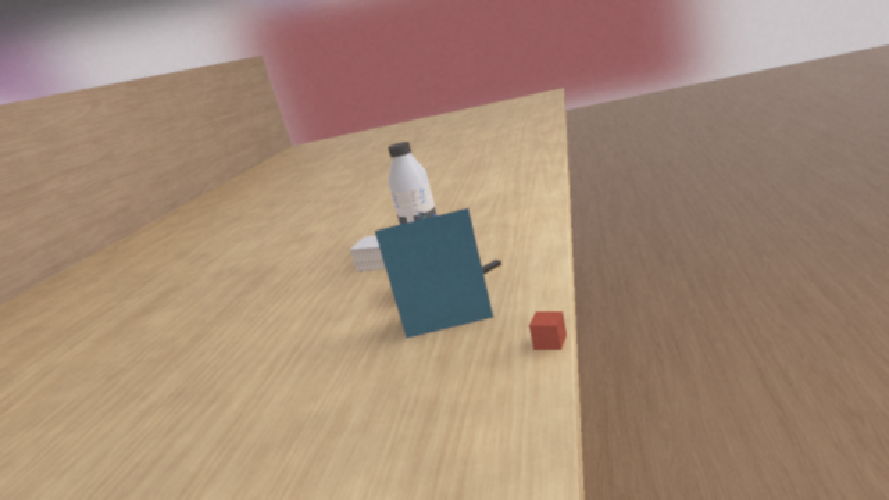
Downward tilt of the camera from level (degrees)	21
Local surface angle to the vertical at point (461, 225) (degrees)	0
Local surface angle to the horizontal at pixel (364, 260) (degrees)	90
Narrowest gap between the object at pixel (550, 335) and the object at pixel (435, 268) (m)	0.06
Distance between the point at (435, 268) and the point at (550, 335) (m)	0.13
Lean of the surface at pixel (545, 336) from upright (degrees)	0
